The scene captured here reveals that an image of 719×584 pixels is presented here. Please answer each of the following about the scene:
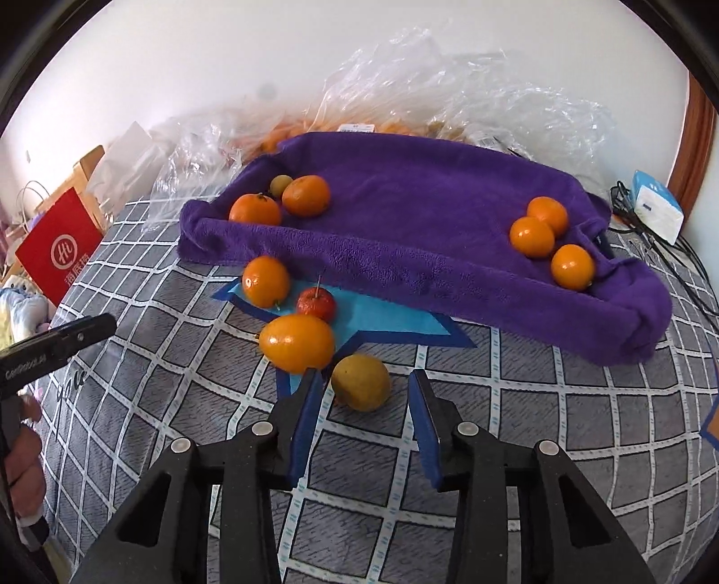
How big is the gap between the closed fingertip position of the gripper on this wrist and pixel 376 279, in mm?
60

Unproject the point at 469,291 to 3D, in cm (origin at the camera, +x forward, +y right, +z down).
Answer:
(14.2, 5.6, -0.8)

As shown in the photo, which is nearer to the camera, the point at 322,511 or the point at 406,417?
the point at 322,511

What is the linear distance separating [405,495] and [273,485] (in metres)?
0.07

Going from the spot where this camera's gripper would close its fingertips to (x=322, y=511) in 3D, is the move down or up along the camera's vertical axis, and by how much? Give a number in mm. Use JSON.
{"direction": "down", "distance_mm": 55}

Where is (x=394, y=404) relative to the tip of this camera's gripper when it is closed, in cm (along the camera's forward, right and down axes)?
(0.1, 1.4, 1.2)

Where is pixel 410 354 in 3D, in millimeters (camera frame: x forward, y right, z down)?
(147, 25, 26)

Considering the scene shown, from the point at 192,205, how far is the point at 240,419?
0.585 feet

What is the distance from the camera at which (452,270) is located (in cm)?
13.8

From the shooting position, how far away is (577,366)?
0.13 metres

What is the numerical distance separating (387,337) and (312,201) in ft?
0.42

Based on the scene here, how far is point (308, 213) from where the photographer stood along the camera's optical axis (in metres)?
0.21

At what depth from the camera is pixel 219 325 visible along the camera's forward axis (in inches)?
6.39

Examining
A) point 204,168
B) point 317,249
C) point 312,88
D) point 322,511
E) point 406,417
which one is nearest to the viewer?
point 322,511

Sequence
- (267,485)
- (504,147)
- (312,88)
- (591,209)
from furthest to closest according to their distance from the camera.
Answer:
1. (312,88)
2. (504,147)
3. (591,209)
4. (267,485)

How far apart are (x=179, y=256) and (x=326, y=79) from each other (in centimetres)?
32.8

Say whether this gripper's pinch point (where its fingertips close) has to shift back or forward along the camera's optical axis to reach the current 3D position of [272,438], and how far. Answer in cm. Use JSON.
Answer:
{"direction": "back", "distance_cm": 5.7}

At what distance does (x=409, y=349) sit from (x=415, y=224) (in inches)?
4.29

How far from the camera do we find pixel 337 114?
0.33 meters

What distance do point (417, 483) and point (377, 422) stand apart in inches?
1.40

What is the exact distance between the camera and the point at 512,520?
8.3 cm

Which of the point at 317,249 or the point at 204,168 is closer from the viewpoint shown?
the point at 317,249

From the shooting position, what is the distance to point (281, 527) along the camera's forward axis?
9.1 cm

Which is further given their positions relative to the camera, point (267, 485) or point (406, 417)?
point (406, 417)

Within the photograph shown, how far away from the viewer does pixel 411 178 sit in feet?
0.86

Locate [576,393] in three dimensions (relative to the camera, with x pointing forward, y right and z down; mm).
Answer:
(118, 122, 50)

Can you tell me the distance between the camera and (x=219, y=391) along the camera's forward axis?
0.14 meters
